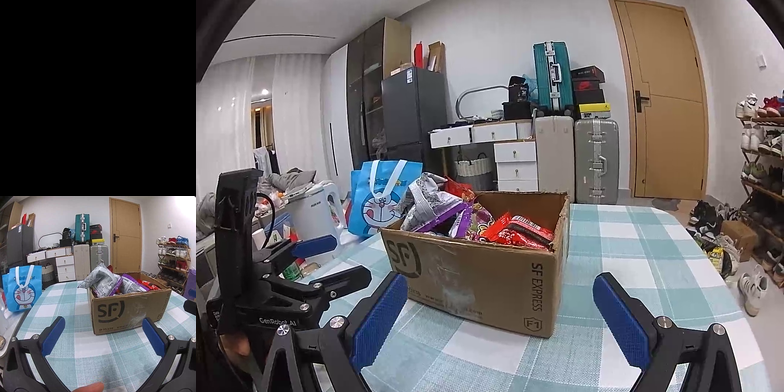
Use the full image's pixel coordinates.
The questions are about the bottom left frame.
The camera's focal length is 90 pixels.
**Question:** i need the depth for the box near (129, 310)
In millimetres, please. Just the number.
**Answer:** 221

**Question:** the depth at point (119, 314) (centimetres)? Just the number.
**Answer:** 22.5

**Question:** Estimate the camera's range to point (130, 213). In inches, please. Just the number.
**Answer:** 79.1

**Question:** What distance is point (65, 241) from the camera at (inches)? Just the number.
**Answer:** 71.9

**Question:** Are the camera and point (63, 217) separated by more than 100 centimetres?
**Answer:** Yes.

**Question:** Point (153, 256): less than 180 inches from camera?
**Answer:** Yes.

